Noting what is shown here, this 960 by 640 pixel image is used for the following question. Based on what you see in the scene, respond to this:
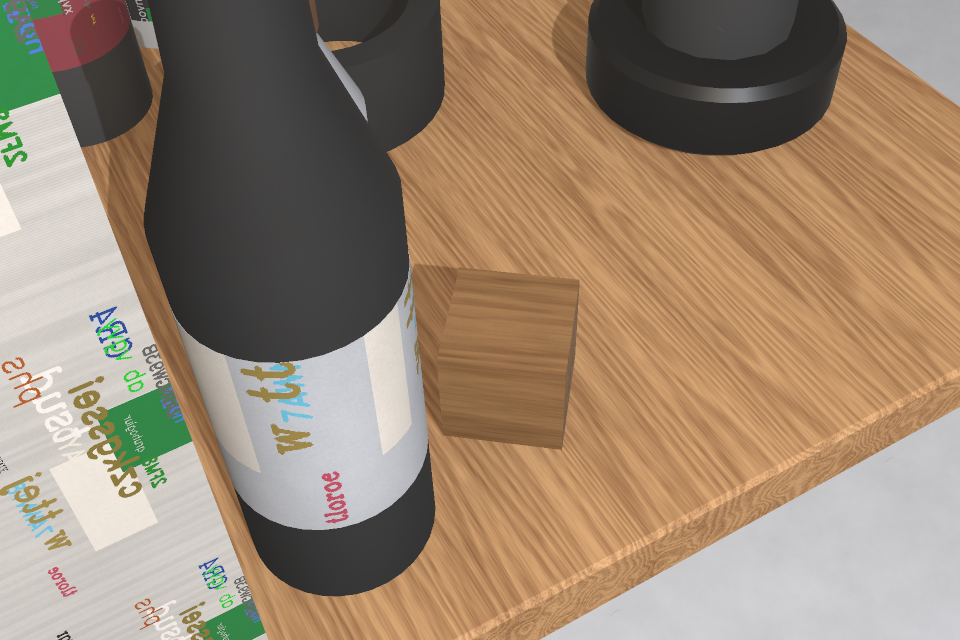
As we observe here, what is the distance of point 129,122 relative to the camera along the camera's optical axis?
49.5cm

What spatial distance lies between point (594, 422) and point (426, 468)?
0.248 ft

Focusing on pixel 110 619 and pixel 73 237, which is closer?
pixel 73 237

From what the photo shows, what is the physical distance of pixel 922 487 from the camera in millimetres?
1100

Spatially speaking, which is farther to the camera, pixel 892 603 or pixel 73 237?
pixel 892 603

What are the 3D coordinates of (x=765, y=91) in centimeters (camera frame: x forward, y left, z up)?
(45.0, -11.4, 9.1)

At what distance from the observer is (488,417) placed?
0.373 metres

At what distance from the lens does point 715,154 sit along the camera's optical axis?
0.470 m

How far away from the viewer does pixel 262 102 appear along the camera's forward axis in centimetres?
22.3

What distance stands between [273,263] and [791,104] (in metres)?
0.287

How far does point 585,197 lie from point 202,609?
0.255 m

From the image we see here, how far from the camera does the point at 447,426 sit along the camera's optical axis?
1.251 ft

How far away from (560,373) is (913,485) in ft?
2.832

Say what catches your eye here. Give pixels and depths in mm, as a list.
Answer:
- cube (508, 357): 355 mm

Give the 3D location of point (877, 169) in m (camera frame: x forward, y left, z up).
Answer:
(0.468, -0.165, 0.062)

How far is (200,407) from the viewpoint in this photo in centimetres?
39.6

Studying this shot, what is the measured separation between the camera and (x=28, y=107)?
6.14 inches

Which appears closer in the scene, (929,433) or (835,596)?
(835,596)
